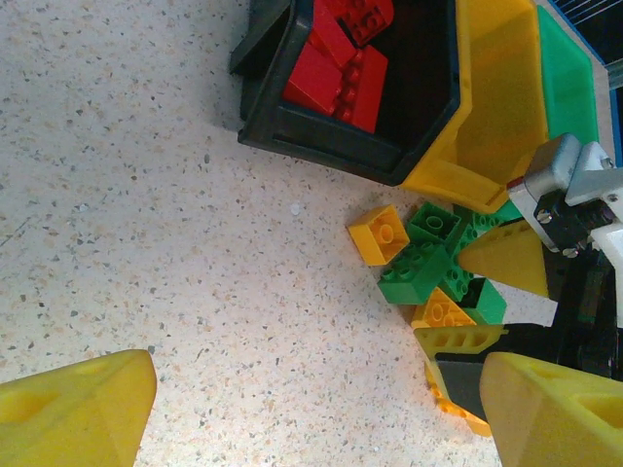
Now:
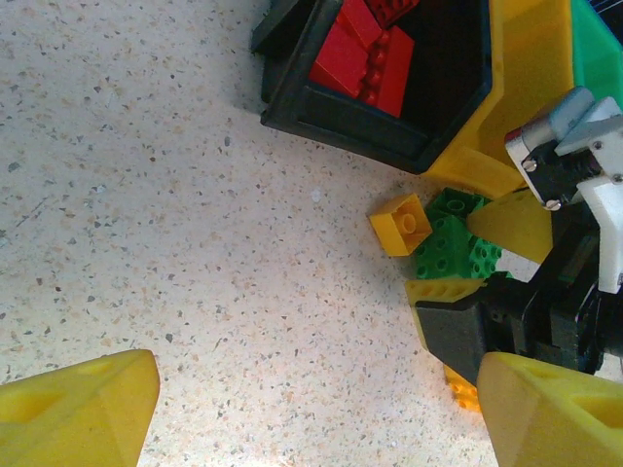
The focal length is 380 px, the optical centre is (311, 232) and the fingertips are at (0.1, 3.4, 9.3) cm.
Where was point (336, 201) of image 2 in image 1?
[315, 214]
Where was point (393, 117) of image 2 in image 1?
[368, 133]
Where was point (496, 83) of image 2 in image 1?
[465, 99]
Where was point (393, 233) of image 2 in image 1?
[371, 243]
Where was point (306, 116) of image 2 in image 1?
[282, 134]
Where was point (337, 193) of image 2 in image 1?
[316, 205]
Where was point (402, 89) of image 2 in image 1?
[376, 106]
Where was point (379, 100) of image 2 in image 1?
[354, 117]
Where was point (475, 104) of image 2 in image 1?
[445, 119]
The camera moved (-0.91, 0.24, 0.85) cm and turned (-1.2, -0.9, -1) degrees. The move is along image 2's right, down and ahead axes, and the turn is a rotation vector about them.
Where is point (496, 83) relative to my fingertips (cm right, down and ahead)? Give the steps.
Match in image 1: (465, 99)
Lens distortion: small, but the parallax is too slight for a reliable depth
Depth by eye: about 22.3 cm
Right of the camera: about 11.0 cm
Down from the camera: about -8.9 cm
Offset = (right, down, depth) - fingertips = (11.0, -8.9, 22.3) - (0.1, 3.4, 9.3) = (10.9, -12.3, 13.0) cm
If I closed now, would that point be between the fingertips? no
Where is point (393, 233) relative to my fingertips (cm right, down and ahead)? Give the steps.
Match in image 1: (371, 243)
Lens distortion: small
Without the rotation = (371, 243) rotated by (1.2, 0.9, 1) degrees = (377, 236)
Disparity in x = 377 - 393 = -16 px
Pixels from centre = 377 - 311 = 66 px
Depth = (focal length * move right - pixels from centre * move ahead) / disparity = (380 * (-0.91) - 66 * 0.85) / (-16) = (-345.8 - 56.1) / (-16) = -401.9 / (-16) = 25.1 cm
Right of the camera = (x - centre x) * depth / focal length = (393 - 311) * 25.1 / 380 = 5.4 cm
Down from the camera = (y - centre y) * depth / focal length = (233 - 232) * 25.1 / 380 = 0.1 cm
Offset = (right, down, depth) - fingertips = (5.4, 0.1, 25.1) - (0.1, 3.4, 9.3) = (5.3, -3.3, 15.8) cm
If I closed now, would that point be between the fingertips? no
